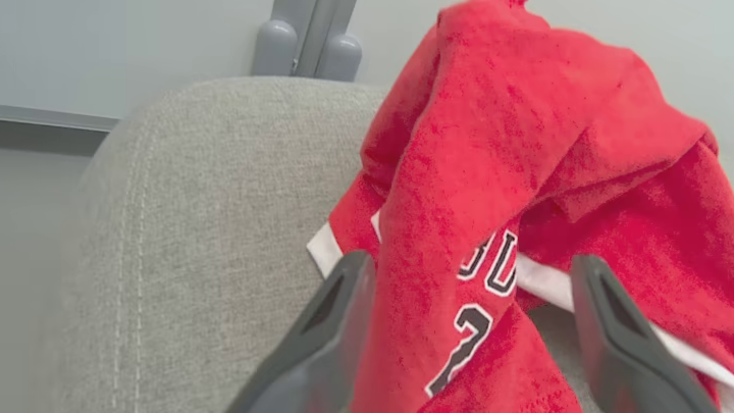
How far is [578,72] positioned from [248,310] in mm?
132

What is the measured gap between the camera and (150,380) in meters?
0.17

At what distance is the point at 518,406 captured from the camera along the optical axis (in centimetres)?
14.6

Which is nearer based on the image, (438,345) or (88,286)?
(438,345)

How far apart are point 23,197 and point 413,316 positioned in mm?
544

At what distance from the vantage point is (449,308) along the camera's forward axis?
0.12 m

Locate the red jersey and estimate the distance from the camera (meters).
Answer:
(514,165), 0.123 meters

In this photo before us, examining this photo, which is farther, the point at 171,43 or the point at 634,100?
the point at 171,43

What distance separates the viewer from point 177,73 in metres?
0.53

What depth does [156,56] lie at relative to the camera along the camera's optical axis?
0.51 m

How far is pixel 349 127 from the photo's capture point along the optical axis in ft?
0.84

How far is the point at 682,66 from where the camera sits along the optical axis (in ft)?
2.02

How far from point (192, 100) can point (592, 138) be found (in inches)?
7.98

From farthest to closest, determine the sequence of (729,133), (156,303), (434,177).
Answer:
(729,133) > (156,303) > (434,177)

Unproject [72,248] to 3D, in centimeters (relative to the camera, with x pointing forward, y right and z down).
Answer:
(23.2, -12.3, 1.8)

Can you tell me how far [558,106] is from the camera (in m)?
0.12

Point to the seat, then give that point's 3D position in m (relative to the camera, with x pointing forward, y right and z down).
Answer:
[209,289], at (0.187, -0.055, 0.030)

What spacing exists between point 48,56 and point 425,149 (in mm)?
495

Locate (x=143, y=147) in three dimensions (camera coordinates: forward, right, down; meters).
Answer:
(0.244, -0.099, -0.026)
